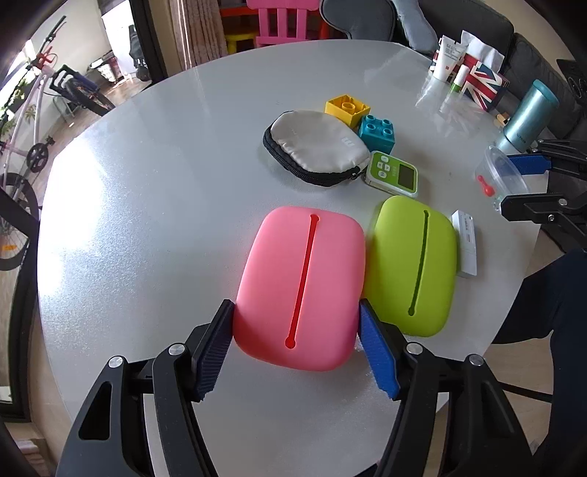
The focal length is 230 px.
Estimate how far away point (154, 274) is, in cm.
13.7
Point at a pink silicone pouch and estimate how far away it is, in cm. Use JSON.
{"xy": [296, 312], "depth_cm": 11.1}
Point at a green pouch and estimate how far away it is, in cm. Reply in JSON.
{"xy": [410, 272], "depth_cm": 12.7}
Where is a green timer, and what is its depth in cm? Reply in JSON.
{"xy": [390, 174], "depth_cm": 16.7}
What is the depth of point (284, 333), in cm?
10.6
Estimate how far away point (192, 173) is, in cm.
17.1
